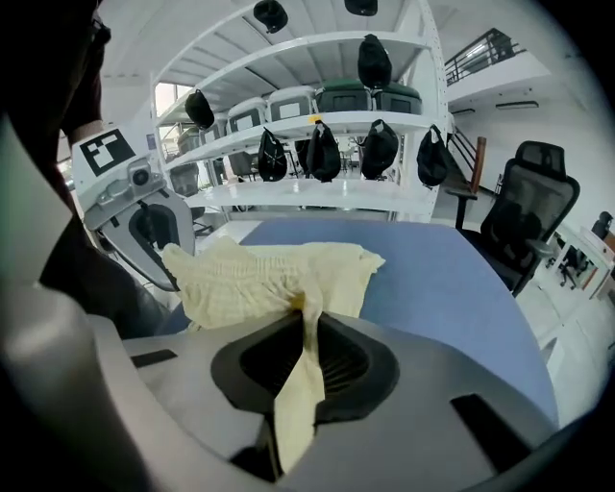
What depth does the camera see point [185, 181] at?
(A) 2704 mm (B) 1541 mm (C) 879 mm
(B) 1541 mm
How much further from the lens than point [186, 286] is point [227, 227]?
(A) 1106 mm (B) 1559 mm
(B) 1559 mm
Along the viewing direction, how far away is point [333, 143]?
(A) 568 mm (B) 986 mm
(A) 568 mm
depth from camera for point [376, 236]
(A) 186 mm (B) 55 mm (C) 340 mm (D) 101 mm
(C) 340 mm
Work out how far point [339, 121] is from the camera's viewpoint.
(A) 526 mm (B) 98 mm (C) 172 mm (D) 301 mm
(A) 526 mm
point [362, 169] further than 400 mm from cam
(A) Yes (B) No
(A) Yes
